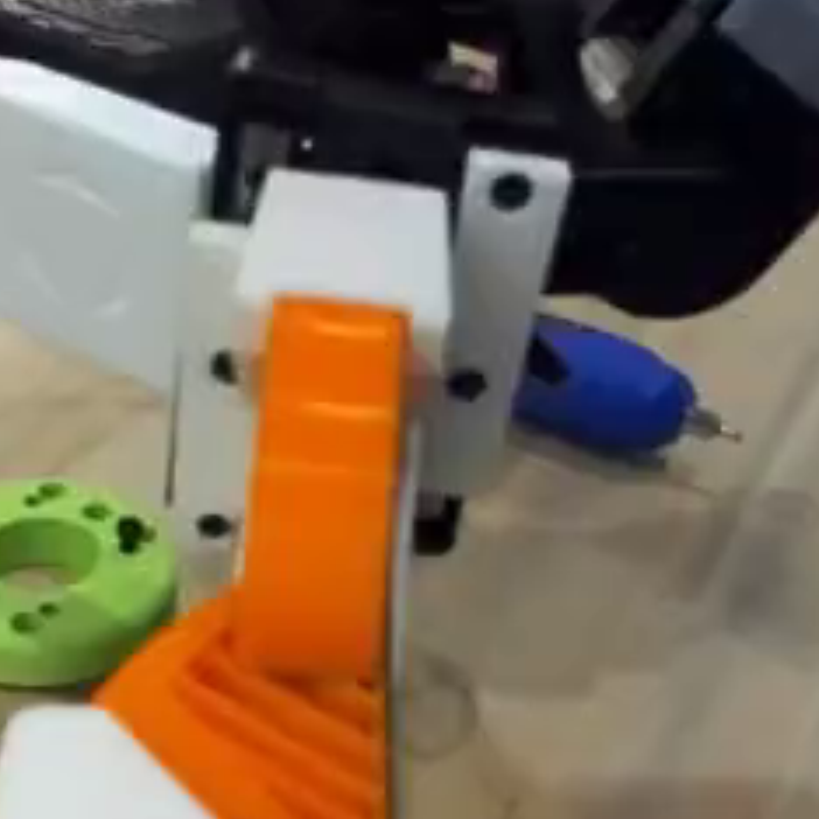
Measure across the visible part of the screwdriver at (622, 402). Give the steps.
Real span ≈ 4.7 cm
Edge pixels: (606, 452), (642, 343)
Apparent span = √((642 − 606)² + (452 − 343)²) = 115 px
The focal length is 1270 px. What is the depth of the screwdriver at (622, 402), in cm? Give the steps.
Distance from the camera = focal length × real span / apparent span = 1270 × 4.7 / 115 = 51.9 cm
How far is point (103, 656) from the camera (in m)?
0.390
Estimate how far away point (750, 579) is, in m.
0.486
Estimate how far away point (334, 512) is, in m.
0.166
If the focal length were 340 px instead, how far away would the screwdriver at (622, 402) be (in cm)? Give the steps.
Distance from the camera = focal length × real span / apparent span = 340 × 4.7 / 115 = 13.9 cm
